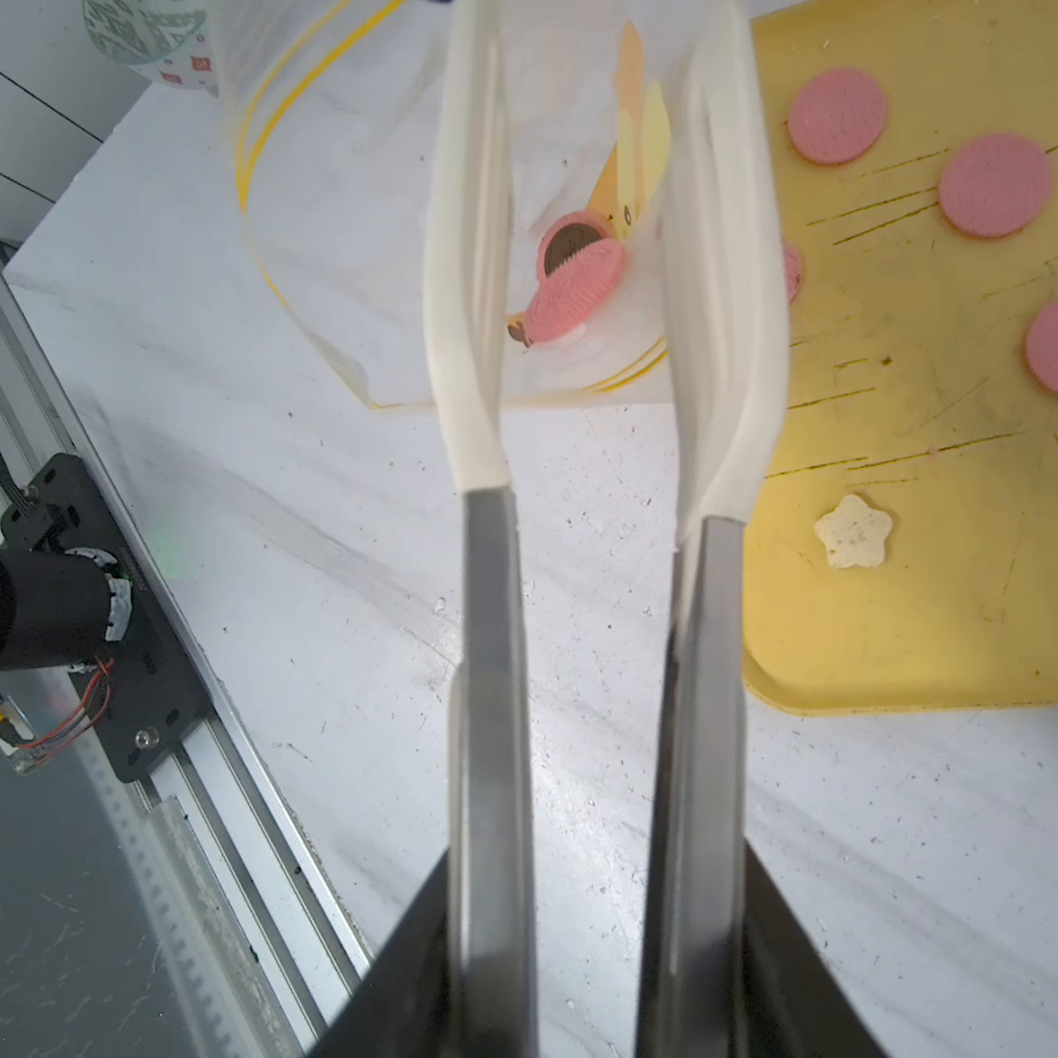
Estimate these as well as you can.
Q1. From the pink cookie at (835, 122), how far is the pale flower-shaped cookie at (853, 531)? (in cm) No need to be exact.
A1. 18

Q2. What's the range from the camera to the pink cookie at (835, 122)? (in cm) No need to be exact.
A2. 28

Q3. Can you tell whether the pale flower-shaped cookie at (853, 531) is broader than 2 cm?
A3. yes

